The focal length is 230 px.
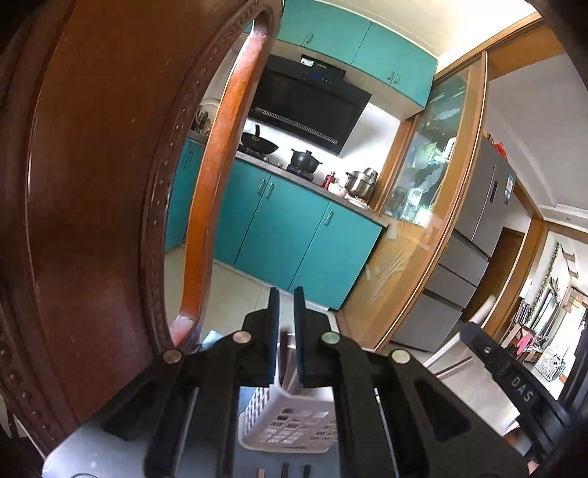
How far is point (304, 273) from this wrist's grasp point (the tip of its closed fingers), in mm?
1464

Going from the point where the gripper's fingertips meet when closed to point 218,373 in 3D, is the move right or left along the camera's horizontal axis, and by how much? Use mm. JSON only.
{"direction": "left", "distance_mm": 21}

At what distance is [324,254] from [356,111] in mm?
1128

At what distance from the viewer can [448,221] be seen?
2.746ft

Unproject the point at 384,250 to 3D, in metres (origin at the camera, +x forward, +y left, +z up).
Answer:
(1.396, -0.664, -0.076)

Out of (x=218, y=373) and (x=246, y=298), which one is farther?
(x=246, y=298)

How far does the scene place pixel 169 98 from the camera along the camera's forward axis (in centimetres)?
11.5

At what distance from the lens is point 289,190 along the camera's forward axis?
144.5 cm

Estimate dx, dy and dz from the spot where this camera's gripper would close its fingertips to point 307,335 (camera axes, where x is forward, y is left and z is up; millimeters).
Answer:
(-48, -9, -3)

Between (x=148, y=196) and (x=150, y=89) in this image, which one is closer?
(x=150, y=89)

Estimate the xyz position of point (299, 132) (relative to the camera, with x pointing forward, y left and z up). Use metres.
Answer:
(1.753, -0.129, 0.890)

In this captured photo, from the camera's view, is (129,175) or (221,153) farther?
(221,153)

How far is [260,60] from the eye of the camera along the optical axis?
8.66 inches

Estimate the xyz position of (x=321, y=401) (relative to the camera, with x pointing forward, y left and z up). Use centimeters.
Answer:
(16.4, -3.4, -14.7)

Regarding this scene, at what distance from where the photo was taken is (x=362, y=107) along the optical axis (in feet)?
4.774

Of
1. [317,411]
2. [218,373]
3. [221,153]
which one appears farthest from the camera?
[221,153]

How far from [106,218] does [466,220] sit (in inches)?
73.26

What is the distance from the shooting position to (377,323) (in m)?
1.081

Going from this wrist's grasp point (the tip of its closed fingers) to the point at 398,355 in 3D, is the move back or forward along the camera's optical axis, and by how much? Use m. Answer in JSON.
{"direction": "back", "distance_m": 0.067}

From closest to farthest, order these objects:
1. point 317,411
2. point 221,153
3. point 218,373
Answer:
1. point 218,373
2. point 317,411
3. point 221,153

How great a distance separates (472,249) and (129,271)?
1.958 meters

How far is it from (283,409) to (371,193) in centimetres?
193.7

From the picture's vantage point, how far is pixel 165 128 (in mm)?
125

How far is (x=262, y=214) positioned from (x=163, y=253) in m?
1.336

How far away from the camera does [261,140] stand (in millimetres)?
1490

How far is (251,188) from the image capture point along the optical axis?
1451 mm

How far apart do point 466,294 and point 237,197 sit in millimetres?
1969
